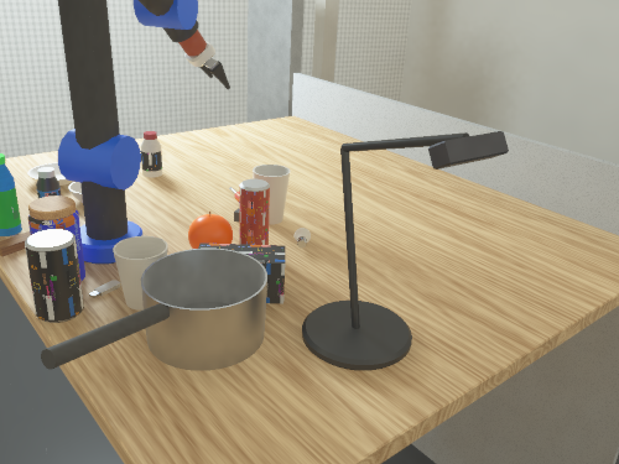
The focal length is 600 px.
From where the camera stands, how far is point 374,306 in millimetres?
918

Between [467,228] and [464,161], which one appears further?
[467,228]

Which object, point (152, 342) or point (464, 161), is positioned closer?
point (464, 161)

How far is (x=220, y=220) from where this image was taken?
1052 millimetres

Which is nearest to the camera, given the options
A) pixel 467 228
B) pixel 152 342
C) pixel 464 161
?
pixel 464 161

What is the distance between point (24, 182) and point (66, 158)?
0.449m

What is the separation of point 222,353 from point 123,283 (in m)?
0.214

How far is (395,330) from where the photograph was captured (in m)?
0.861

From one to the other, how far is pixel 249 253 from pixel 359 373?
26.3 cm

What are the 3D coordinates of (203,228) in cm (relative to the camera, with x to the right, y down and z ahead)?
(-18.3, -0.7, 103.5)

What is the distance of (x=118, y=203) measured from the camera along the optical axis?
1.024 metres

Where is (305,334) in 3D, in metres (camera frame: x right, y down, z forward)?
(-0.006, 0.145, 0.847)

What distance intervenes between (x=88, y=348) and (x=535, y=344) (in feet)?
2.017

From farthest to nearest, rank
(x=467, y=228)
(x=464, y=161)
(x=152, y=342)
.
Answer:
(x=467, y=228)
(x=152, y=342)
(x=464, y=161)

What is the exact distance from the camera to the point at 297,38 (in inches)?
100.25

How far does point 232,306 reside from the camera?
759mm

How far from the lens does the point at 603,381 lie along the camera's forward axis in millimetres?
1358

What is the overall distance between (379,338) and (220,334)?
224 millimetres

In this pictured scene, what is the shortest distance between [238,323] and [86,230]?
1.435ft

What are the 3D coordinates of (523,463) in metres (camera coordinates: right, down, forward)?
(0.569, 0.616, 1.600)

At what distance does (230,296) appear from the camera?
924 mm

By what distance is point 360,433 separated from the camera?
700mm
